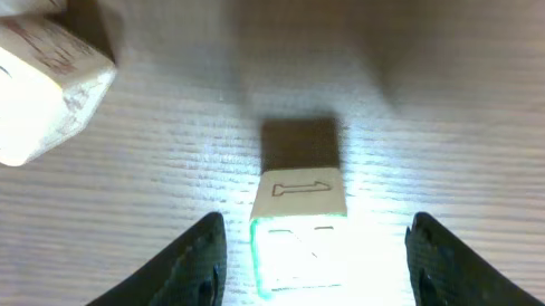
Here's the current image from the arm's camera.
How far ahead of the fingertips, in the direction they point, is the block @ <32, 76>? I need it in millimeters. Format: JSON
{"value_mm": 16}
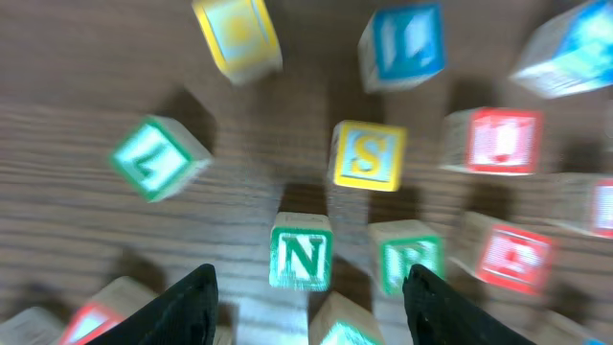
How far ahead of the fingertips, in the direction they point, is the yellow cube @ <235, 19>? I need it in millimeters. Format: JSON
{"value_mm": 84}
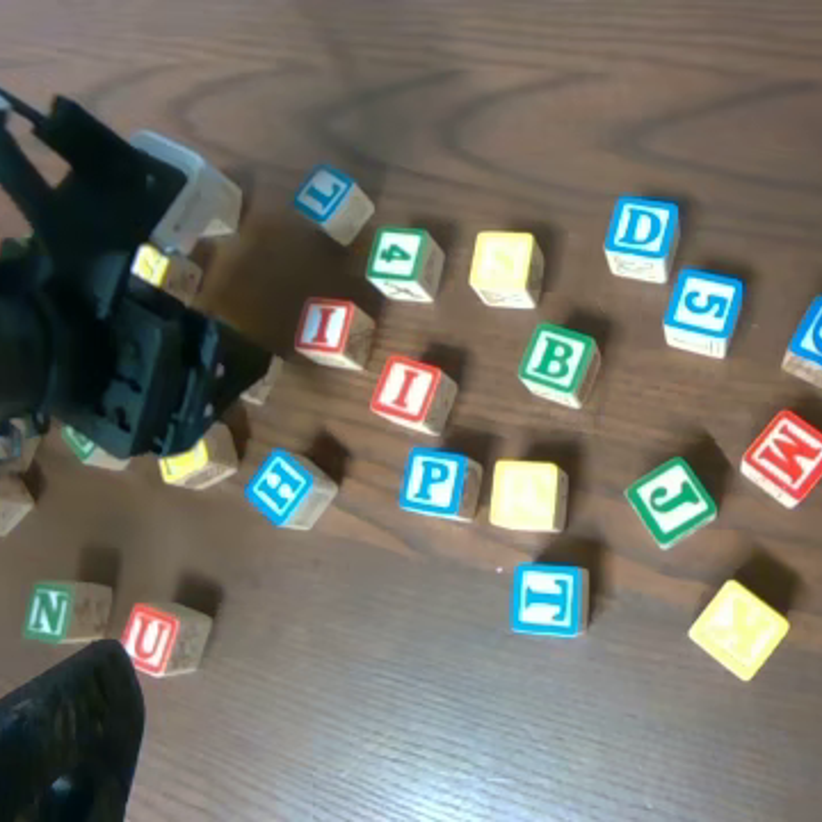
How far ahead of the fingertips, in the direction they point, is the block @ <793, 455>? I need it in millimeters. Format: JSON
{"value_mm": 208}
